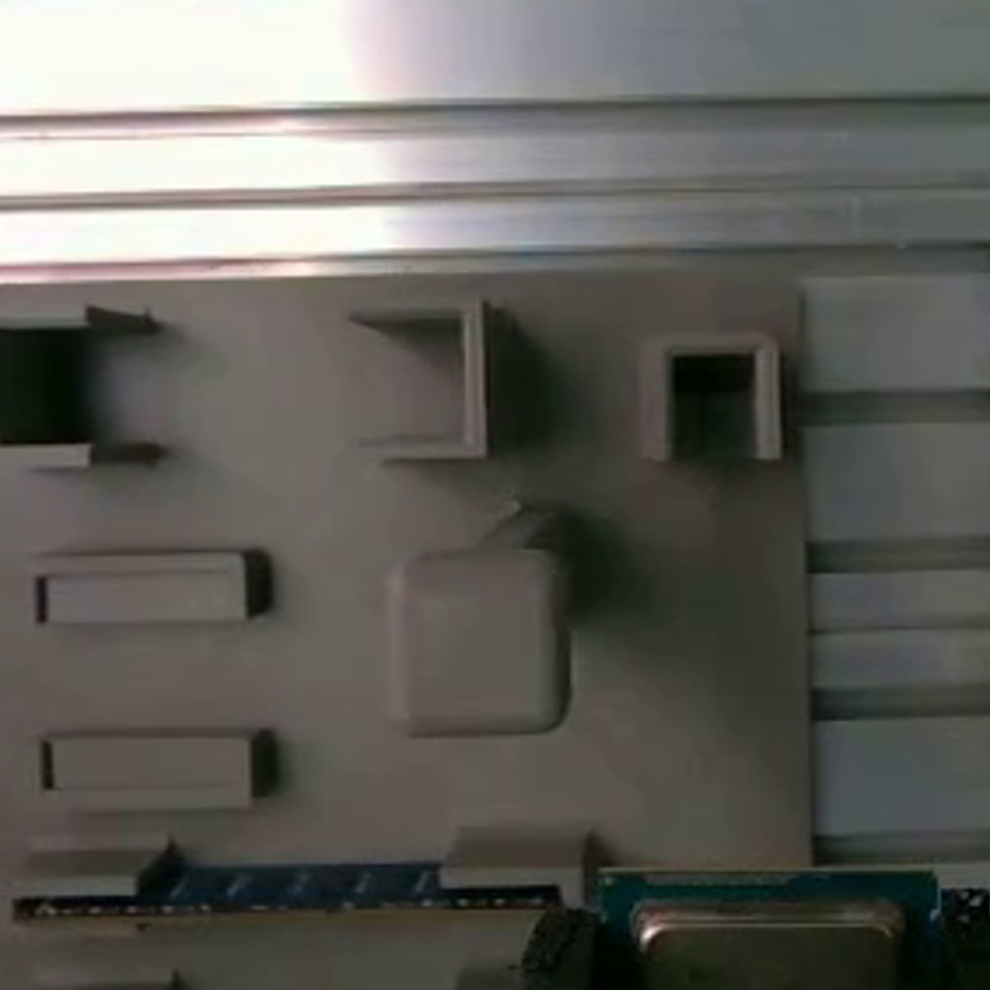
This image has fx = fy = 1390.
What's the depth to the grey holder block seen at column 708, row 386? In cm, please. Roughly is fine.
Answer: The depth is 35 cm.
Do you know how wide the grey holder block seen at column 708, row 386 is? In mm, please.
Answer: Close to 33 mm.
